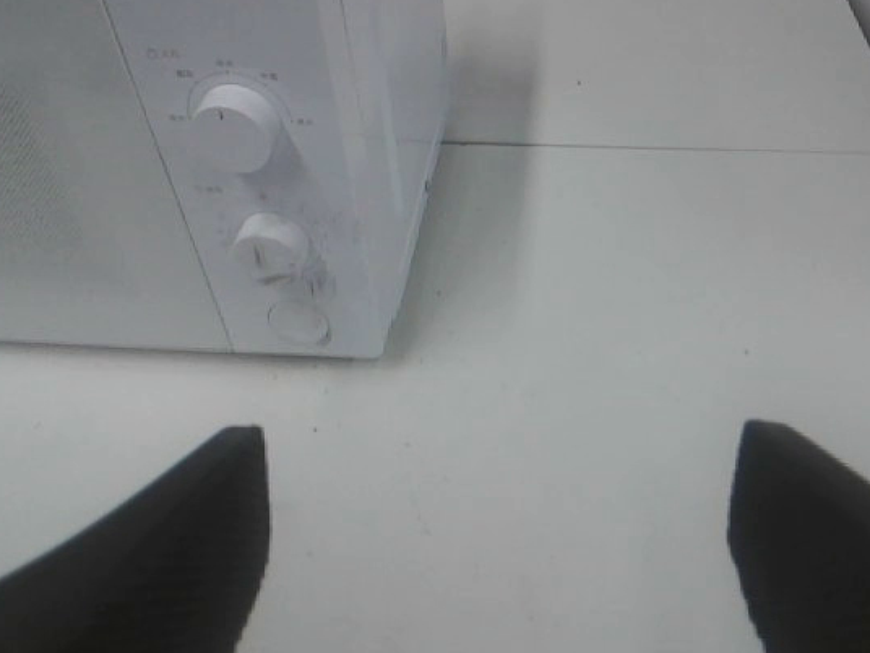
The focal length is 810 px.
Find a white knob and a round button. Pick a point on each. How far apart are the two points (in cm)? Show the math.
White knob: at (236, 127), depth ~ 36.0 cm
Round button: at (297, 322), depth ~ 47.2 cm
Gap across the image ~ 9.3 cm
Depth gap = 47.2 - 36.0 = 11.2 cm
Distance = sqrt(gap across the image**2 + depth gap**2) = sqrt(9.3**2 + 11.2**2) = 14.6 cm
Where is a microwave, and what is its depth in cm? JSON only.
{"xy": [215, 86], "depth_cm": 36.4}
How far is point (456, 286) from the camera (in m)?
0.552
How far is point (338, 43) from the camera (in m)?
0.365
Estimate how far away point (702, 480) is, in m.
0.438
